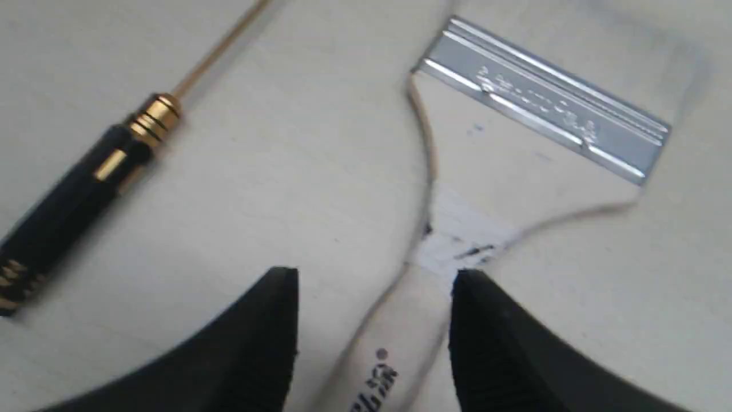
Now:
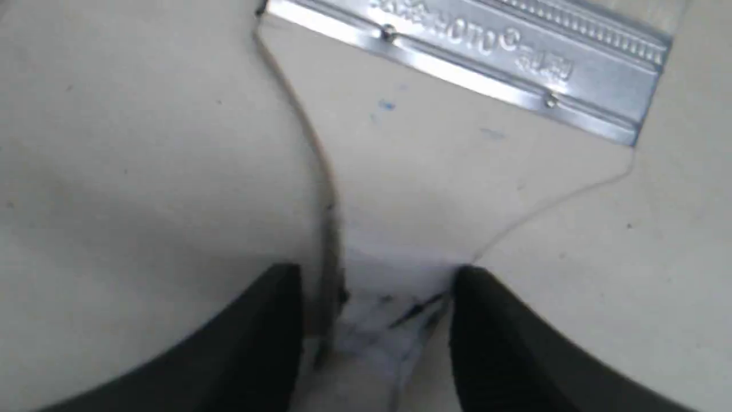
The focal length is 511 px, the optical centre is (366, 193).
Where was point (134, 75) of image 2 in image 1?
[319, 93]
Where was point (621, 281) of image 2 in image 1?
[612, 249]
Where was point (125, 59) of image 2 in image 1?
[316, 85]
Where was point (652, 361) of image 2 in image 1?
[639, 311]
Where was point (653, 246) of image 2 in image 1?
[634, 230]
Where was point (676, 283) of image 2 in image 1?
[654, 258]
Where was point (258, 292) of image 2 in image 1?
on the gripper
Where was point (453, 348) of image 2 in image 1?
on the gripper
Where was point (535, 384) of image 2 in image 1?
on the gripper
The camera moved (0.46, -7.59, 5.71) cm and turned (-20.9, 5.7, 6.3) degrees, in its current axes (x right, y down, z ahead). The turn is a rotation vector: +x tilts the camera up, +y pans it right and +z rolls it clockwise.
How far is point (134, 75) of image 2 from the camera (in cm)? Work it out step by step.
Same point in image 1: (319, 93)
Lens distortion: small
With the camera's turn undone = (319, 93) rotated by (20.9, -5.7, -6.3) degrees = (231, -119)
Shift in y = -119 − 75 = -194 px
Pixels from centre = -119 − 193 = -312 px
Depth = (focal length × move down − pixels from centre × move ahead) ÷ shift = (511 × (-7.59) − (-312) × 5.71) ÷ (-194) = (-3878.49 − (-1781.52)) ÷ (-194) = -2096.97 ÷ (-194) = 10.8 cm
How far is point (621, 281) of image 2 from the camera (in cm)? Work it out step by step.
Same point in image 1: (612, 249)
Lens distortion: small
With the camera's turn undone = (612, 249) rotated by (20.9, -5.7, -6.3) degrees = (554, 36)
Shift in y = 36 − 281 = -245 px
Pixels from centre = 36 − 193 = -157 px
Depth = (focal length × move down − pixels from centre × move ahead) ÷ shift = (511 × (-7.59) − (-157) × 5.71) ÷ (-245) = (-3878.49 − (-896.47)) ÷ (-245) = -2982.02 ÷ (-245) = 12.2 cm
